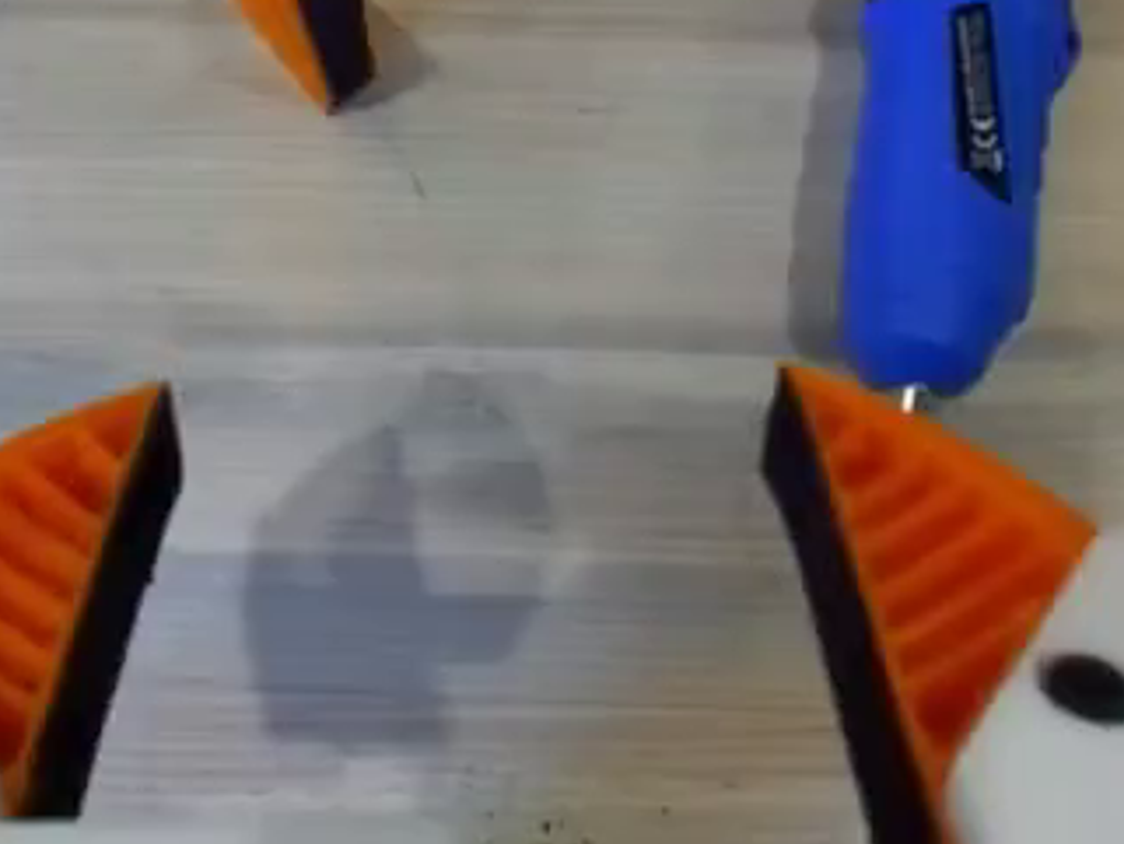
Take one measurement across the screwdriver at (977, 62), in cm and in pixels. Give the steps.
Physical size ≈ 5.1 cm
Edges: (866, 53), (1069, 71)
Size in the image = √((1069 − 866)² + (71 − 53)²) = 204 px
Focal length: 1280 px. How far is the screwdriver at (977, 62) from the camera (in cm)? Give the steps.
Depth = focal length × physical size ÷ size in the image = 1280 × 5.1 ÷ 204 = 32.0 cm
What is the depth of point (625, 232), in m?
0.36
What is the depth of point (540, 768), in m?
0.34
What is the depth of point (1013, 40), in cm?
32.1
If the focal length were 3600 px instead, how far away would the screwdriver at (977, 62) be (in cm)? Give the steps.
Depth = focal length × physical size ÷ size in the image = 3600 × 5.1 ÷ 204 = 90.0 cm
